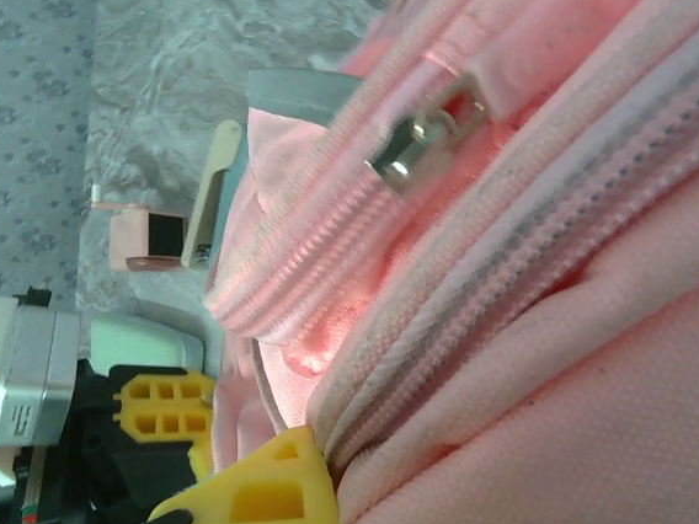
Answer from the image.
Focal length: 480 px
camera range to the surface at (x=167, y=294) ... 55.5 centimetres
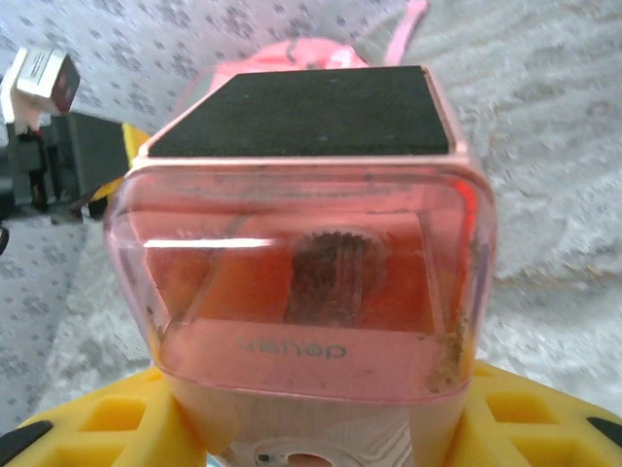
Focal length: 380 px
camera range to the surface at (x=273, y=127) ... 6.2 centimetres
